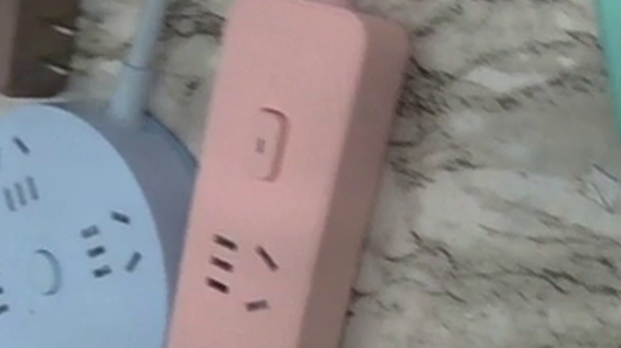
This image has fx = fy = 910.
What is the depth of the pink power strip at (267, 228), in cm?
25.5
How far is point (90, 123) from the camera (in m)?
0.27
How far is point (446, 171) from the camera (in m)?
0.24
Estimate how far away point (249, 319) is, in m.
0.25
